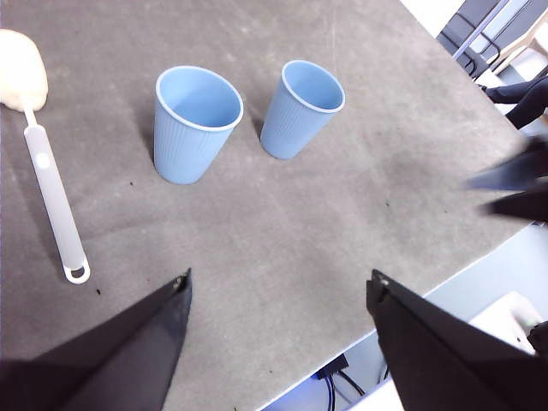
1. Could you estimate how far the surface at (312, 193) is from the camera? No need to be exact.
51 centimeters, roughly.
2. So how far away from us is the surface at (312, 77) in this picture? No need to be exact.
46 centimeters or so.
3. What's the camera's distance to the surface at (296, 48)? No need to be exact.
I'd say 68 centimeters.
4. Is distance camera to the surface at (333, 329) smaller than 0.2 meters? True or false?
False.
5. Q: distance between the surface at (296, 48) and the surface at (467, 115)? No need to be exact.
Straight line: 39 centimeters.
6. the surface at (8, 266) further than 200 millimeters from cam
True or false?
True.
